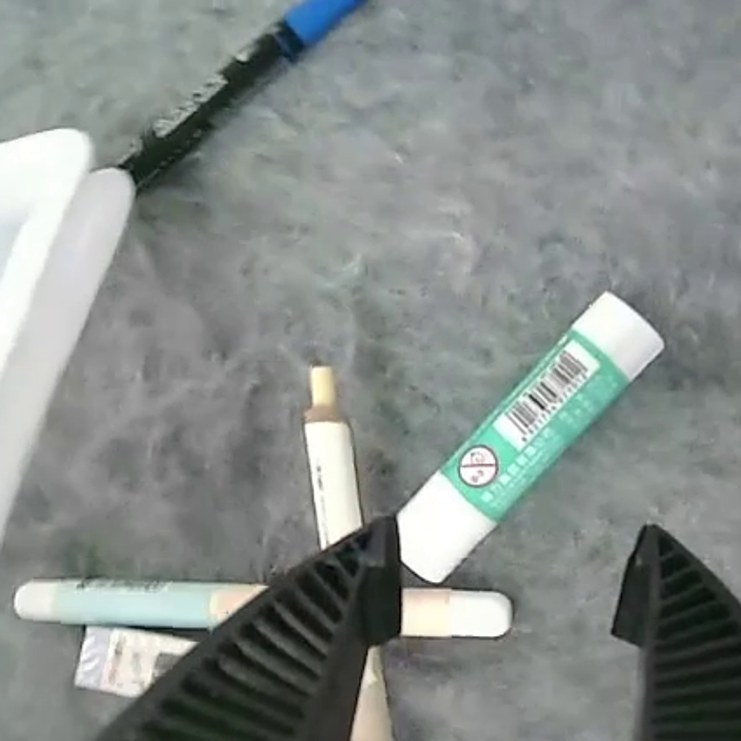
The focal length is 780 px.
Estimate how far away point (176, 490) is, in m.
0.226
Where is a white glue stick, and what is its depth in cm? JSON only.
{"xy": [609, 344], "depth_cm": 18.9}
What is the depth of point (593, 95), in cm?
20.6
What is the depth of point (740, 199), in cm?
19.5
